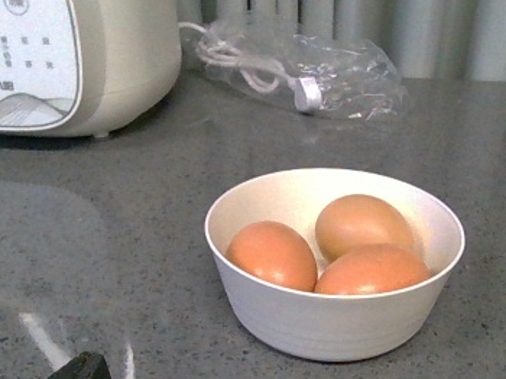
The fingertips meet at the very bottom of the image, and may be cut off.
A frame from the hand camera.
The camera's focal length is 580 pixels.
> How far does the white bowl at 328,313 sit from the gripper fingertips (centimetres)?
about 12.2 centimeters
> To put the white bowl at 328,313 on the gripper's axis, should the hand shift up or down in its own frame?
down
